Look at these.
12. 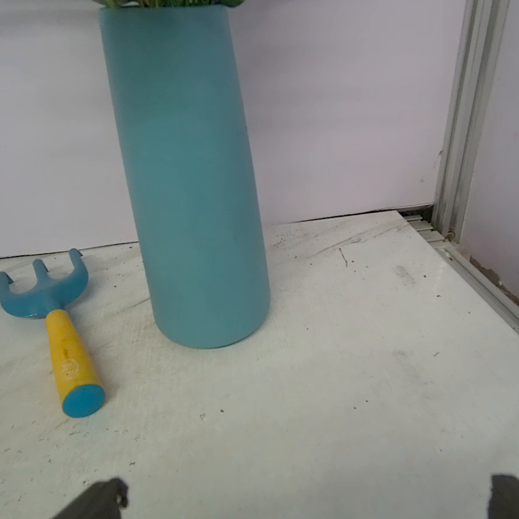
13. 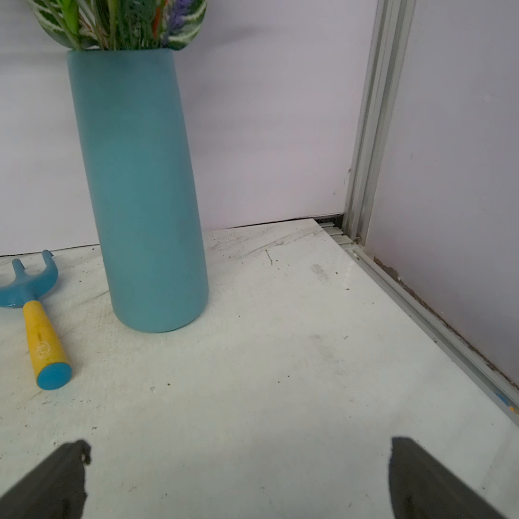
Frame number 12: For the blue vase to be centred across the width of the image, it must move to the right.
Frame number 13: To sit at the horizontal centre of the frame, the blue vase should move right.
